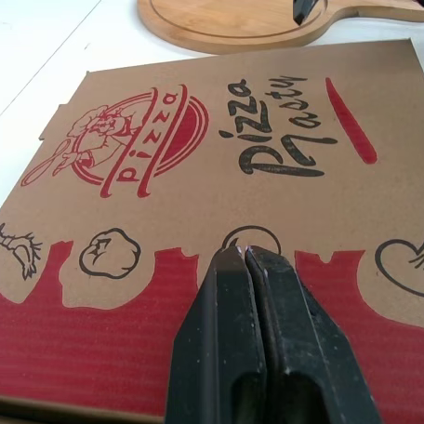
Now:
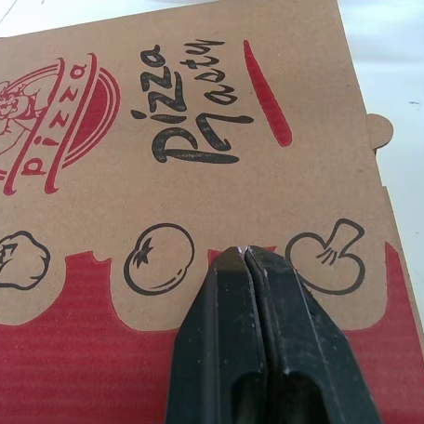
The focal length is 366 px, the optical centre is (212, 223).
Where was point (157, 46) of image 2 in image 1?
[243, 80]
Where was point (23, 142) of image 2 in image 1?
[119, 155]
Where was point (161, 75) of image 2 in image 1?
[247, 103]
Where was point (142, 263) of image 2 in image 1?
hidden
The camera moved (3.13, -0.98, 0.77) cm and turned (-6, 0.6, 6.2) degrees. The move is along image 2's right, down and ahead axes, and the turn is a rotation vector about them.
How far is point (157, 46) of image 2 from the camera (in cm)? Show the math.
Match in image 1: (243, 80)
Lens distortion: small
With the camera's turn undone = (243, 80) rotated by (6, -0.6, -6.2) degrees = (222, 31)
Disparity in x = 222 − 157 = 65 px
Pixels from centre = 222 − 212 = 10 px
Depth = (focal length × move right − pixels from centre × move ahead) / disparity = (366 × 3.13 − 10 × 0.77) / 65 = (1145.58 − 7.7) / 65 = 1137.88 / 65 = 17.5 cm
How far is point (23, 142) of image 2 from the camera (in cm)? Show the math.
Match in image 1: (119, 155)
Lens distortion: small
With the camera's turn undone = (119, 155) rotated by (6, -0.6, -6.2) degrees = (104, 125)
Disparity in x = 104 − 23 = 81 px
Pixels from centre = 104 − 212 = -108 px
Depth = (focal length × move right − pixels from centre × move ahead) / disparity = (366 × 3.13 − (-108) × 0.77) / 81 = (1145.58 − (-83.16)) / 81 = 1228.74 / 81 = 15.2 cm
